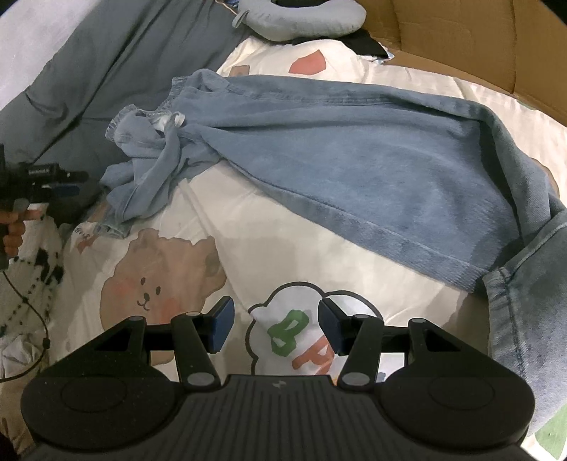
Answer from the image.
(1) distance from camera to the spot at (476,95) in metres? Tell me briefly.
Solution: Maybe 0.279 meters.
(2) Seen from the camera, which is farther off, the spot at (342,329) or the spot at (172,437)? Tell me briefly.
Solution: The spot at (342,329).
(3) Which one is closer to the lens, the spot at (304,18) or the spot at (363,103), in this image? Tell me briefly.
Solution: Pretty sure it's the spot at (363,103).
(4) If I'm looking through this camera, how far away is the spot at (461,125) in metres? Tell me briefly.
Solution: It's roughly 0.226 meters from the lens.
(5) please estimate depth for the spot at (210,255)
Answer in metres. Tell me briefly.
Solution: Close to 0.297 meters.
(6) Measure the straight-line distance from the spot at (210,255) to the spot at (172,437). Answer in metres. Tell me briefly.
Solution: Best guess: 0.269 meters.
